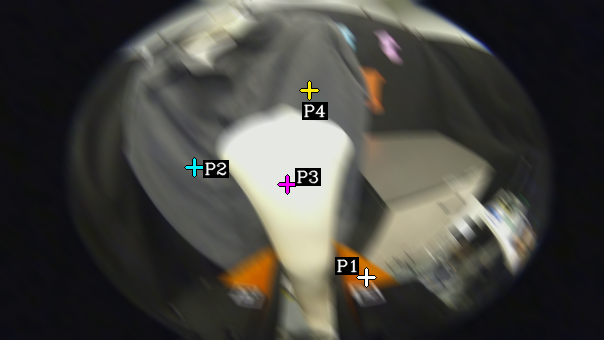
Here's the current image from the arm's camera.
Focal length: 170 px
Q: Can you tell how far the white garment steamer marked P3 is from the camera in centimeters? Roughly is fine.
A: approximately 11 cm
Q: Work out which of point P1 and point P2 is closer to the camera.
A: point P1
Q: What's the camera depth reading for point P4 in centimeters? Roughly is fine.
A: approximately 23 cm
